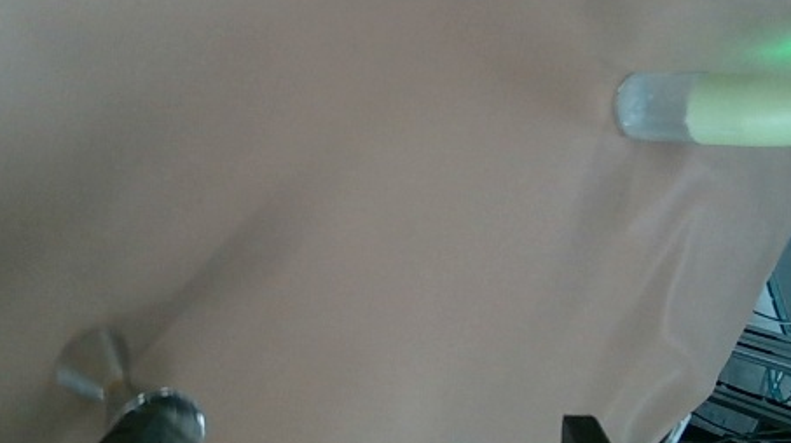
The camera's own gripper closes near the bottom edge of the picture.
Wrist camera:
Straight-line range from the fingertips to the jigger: 31 cm.
